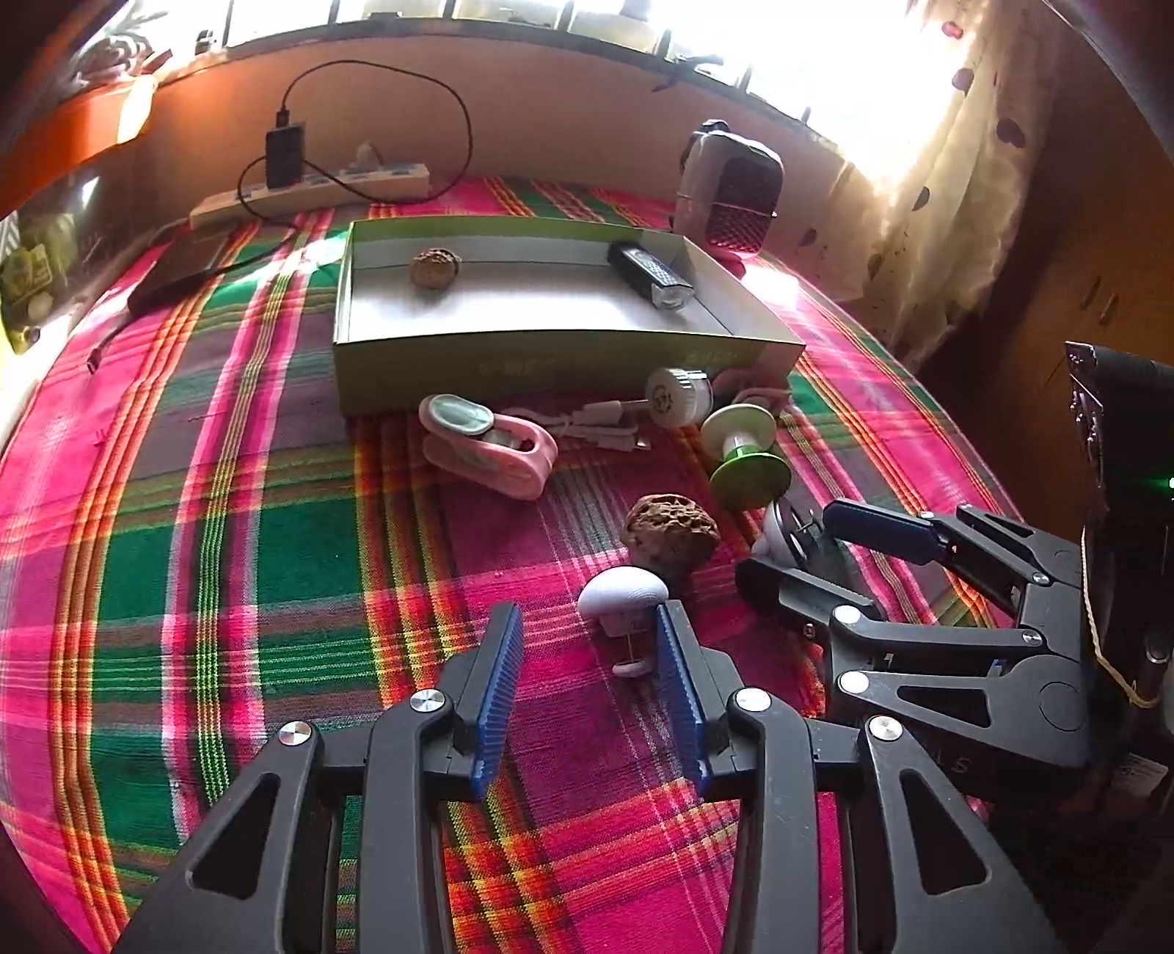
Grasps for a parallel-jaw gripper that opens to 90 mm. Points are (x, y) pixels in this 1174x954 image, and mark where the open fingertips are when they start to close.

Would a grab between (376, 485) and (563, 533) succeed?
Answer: No

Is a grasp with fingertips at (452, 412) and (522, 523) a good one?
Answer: No

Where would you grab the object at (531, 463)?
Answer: [[399, 444], [572, 489]]

